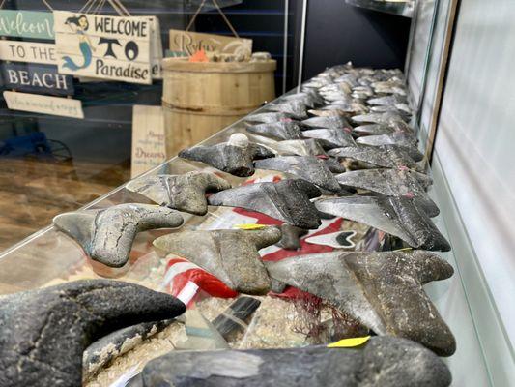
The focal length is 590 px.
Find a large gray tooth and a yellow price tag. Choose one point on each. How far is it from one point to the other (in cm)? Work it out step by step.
Large gray tooth: at (377, 291), depth ≈ 35.1 cm
Yellow price tag: at (349, 342), depth ≈ 32.2 cm
Offset across the image ≈ 3.1 cm
Depth offset = 35.1 − 32.2 = 2.9 cm
Distance = √(offset across the image² + depth offset²) = √(3.1² + 2.9²) = 4.2 cm
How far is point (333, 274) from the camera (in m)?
0.363
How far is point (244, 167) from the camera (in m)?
0.522
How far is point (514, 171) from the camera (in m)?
0.377
